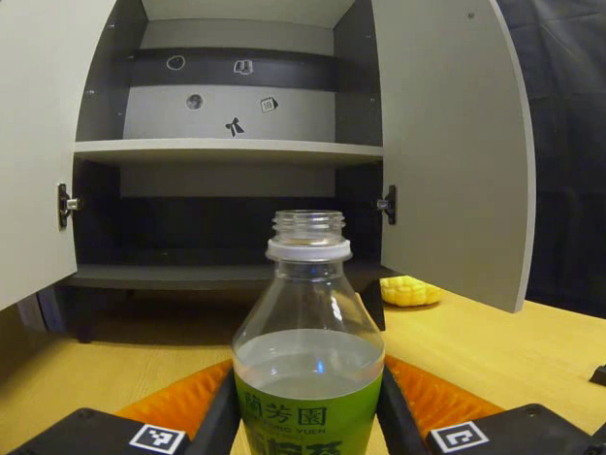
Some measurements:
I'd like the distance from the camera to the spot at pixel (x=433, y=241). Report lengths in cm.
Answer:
35.4 cm
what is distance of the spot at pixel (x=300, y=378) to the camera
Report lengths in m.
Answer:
0.096 m
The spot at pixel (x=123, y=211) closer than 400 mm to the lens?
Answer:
Nope
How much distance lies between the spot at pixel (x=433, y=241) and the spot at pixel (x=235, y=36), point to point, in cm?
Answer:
70.3 cm
